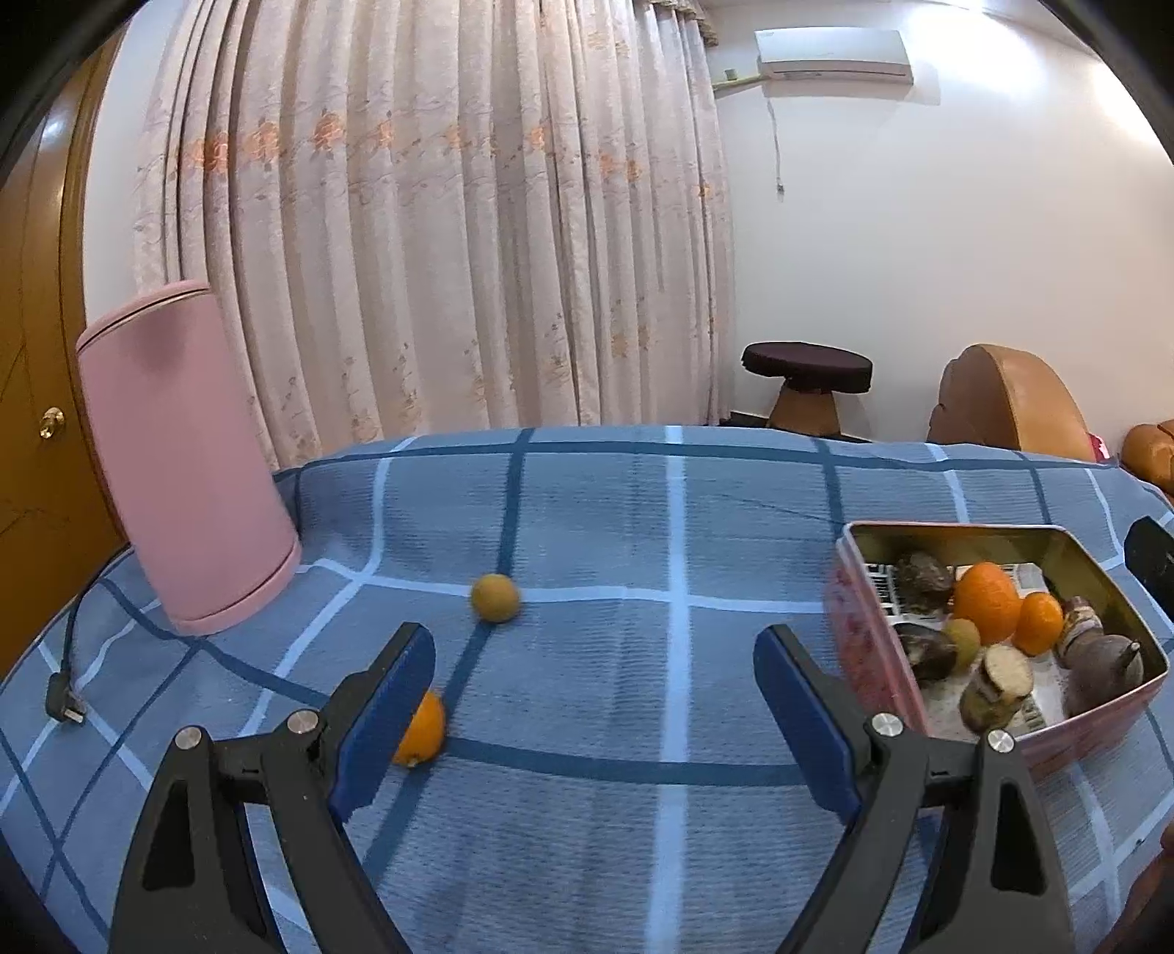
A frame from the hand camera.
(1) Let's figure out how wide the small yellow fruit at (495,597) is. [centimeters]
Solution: about 3 centimeters
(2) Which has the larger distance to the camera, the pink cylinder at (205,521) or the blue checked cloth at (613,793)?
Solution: the pink cylinder
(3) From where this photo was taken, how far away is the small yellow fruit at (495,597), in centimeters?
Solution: about 23 centimeters
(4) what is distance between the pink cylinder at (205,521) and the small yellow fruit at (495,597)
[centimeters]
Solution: about 20 centimeters
